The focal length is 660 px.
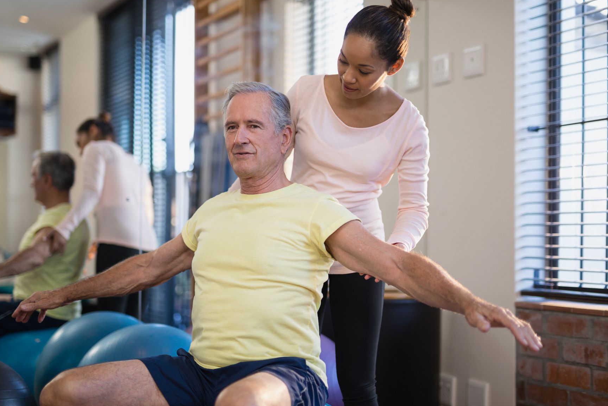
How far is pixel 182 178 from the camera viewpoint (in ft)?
11.8

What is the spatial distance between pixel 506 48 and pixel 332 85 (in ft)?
3.41

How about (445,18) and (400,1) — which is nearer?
(400,1)

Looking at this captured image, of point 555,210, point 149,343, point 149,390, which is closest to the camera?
point 149,390

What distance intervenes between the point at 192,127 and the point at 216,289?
2116 mm

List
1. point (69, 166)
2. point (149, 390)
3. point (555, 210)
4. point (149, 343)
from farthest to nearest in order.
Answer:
point (69, 166)
point (555, 210)
point (149, 343)
point (149, 390)

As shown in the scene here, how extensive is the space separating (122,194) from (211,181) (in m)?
0.53

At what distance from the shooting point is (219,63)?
3945 mm

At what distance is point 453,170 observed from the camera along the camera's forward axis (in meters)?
2.83

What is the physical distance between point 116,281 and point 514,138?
162 centimetres

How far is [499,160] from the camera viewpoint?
8.69 feet

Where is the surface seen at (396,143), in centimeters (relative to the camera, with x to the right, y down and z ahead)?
(26, -17, 187)

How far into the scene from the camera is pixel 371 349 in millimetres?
1803

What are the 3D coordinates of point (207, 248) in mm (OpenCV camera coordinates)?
(-250, 117, 1693)

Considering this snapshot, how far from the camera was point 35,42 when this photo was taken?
3381 millimetres

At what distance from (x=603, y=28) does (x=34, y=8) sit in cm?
255

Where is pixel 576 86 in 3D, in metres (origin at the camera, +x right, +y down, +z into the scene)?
(1.03, -0.44, 2.53)

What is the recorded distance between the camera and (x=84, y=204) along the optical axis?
326 cm

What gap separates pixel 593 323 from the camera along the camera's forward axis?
231 centimetres

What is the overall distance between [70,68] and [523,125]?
235 cm

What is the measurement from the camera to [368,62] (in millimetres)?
1738

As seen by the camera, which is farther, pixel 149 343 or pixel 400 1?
pixel 149 343

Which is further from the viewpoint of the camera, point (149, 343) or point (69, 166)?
point (69, 166)
